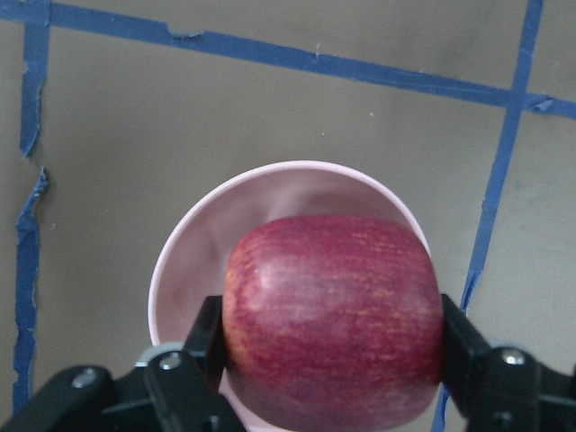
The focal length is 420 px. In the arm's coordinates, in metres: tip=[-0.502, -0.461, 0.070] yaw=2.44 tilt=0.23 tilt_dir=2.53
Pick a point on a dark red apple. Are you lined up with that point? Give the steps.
Dark red apple: pixel (333, 319)
Spot straight below the gripper: (325, 316)
Gap right in the picture: about -0.006 m
Gap up in the picture: about 0.013 m
Picture right, in the arm's axes = (cos(yaw), sin(yaw)) = (cos(2.44), sin(2.44)) = (-0.764, 0.645)
Picture up, in the arm's axes = (-sin(yaw), cos(yaw)) = (-0.645, -0.764)
Move = gap right * picture right + gap up * picture up = -0.006 * (-0.764, 0.645) + 0.013 * (-0.645, -0.764) = (-0.004, -0.014) m
Goal = tip + move = (-0.502, -0.461) + (-0.004, -0.014) = (-0.506, -0.475) m
Distance to move = sqrt((-0.004)^2 + (-0.014)^2) = 0.015 m
Lined up (within 0.02 m)? 0.015 < 0.02, so yes
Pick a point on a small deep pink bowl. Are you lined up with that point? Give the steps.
Small deep pink bowl: pixel (294, 188)
Spot straight below the gripper: (325, 316)
Gap right in the picture: about -0.003 m
Gap up in the picture: about 0.044 m
Picture right, in the arm's axes = (cos(yaw), sin(yaw)) = (cos(2.44), sin(2.44)) = (-0.764, 0.645)
Picture up, in the arm's axes = (-sin(yaw), cos(yaw)) = (-0.645, -0.764)
Move = gap right * picture right + gap up * picture up = -0.003 * (-0.764, 0.645) + 0.044 * (-0.645, -0.764) = (-0.026, -0.036) m
Goal = tip + move = (-0.502, -0.461) + (-0.026, -0.036) = (-0.528, -0.497) m
Distance to move = sqrt((-0.026)^2 + (-0.036)^2) = 0.044 m
Lined up (within 0.02 m)? 0.044 >= 0.02, so no
